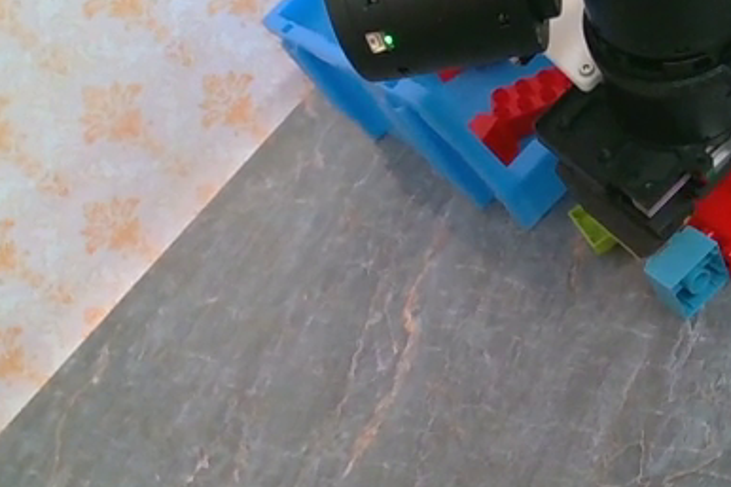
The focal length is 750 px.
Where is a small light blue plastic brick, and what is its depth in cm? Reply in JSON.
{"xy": [688, 271], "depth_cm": 34.9}
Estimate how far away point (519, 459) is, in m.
0.375
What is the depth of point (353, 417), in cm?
44.0
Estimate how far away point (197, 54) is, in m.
0.614
